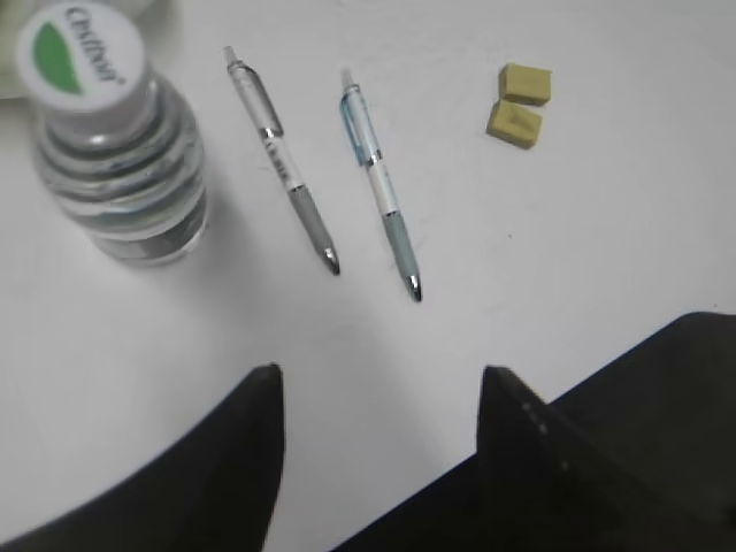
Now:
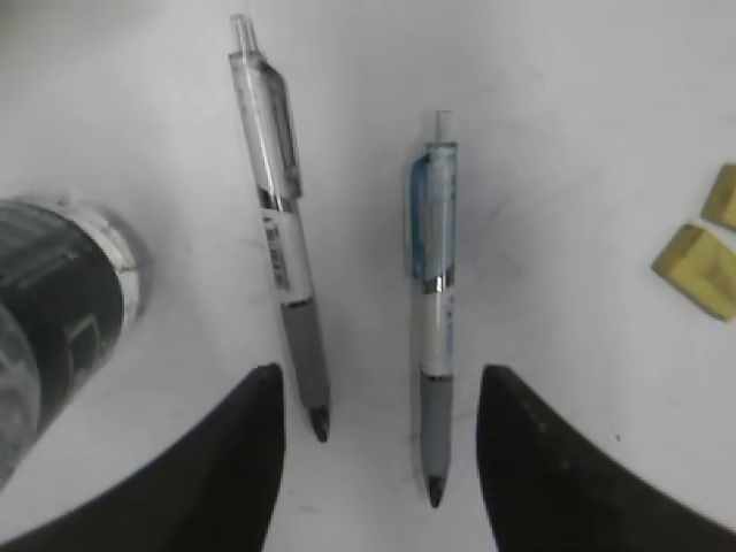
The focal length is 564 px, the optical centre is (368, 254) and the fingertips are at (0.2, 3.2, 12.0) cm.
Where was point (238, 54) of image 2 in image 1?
[231, 64]
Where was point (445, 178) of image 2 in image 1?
[358, 101]
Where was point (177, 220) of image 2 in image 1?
[216, 161]
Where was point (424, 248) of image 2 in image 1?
[360, 145]
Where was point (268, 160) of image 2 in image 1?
[260, 110]
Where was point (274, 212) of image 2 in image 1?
[271, 138]
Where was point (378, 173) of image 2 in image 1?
[323, 116]
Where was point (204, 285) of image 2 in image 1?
[240, 197]
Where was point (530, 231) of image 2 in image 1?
[413, 126]
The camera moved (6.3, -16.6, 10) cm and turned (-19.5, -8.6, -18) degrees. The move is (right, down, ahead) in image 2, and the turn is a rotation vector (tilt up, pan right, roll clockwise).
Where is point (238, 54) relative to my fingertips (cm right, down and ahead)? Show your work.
Match in image 1: (231, 64)
Lens distortion: small
Without the rotation = (231, 64) rotated by (19.5, 8.6, 18) degrees = (409, -208)
Parallax in y = -208 - 54 = -262 px
Pixels from centre = -208 - 254 = -462 px
Depth = (focal length * move down - pixels from centre * move ahead) / parallax = (564 * (-16.6) - (-462) * 10) / (-262) = (-9362.4 - (-4620)) / (-262) = -4742.4 / (-262) = 18.1 cm
Right of the camera = (x - centre x) * depth / focal length = (238 - 368) * 18.1 / 564 = -4.2 cm
Down from the camera = (y - centre y) * depth / focal length = (54 - 254) * 18.1 / 564 = -6.4 cm
Offset = (right, down, depth) - fingertips = (-4.2, -6.4, 18.1) - (0.2, 3.2, 12.0) = (-4.4, -9.6, 6.1) cm
Would closing now pinch that exact spot? no
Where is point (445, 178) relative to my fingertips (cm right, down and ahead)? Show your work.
Match in image 1: (358, 101)
Lens distortion: small
Without the rotation = (358, 101) rotated by (19.5, 8.6, 18) degrees = (540, -117)
Parallax in y = -117 - 178 = -295 px
Pixels from centre = -117 - 254 = -371 px
Depth = (focal length * move down - pixels from centre * move ahead) / parallax = (564 * (-16.6) - (-371) * 10) / (-295) = (-9362.4 - (-3710)) / (-295) = -5652.4 / (-295) = 19.2 cm
Right of the camera = (x - centre x) * depth / focal length = (445 - 368) * 19.2 / 564 = 2.6 cm
Down from the camera = (y - centre y) * depth / focal length = (178 - 254) * 19.2 / 564 = -2.6 cm
Offset = (right, down, depth) - fingertips = (2.6, -2.6, 19.2) - (0.2, 3.2, 12.0) = (2.4, -5.8, 7.2) cm
Would closing now pinch that exact spot? no
